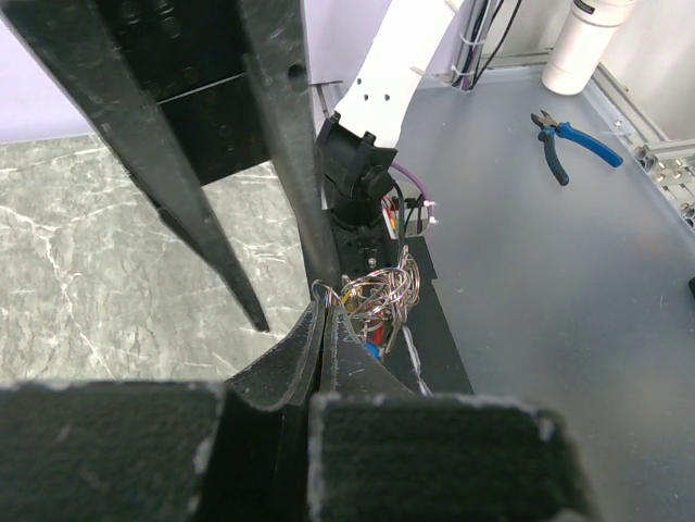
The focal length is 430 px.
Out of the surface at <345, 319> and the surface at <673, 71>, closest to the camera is the surface at <345, 319>.
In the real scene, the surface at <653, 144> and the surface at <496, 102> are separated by 245mm, point to point.
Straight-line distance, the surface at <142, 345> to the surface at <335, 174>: 287mm.
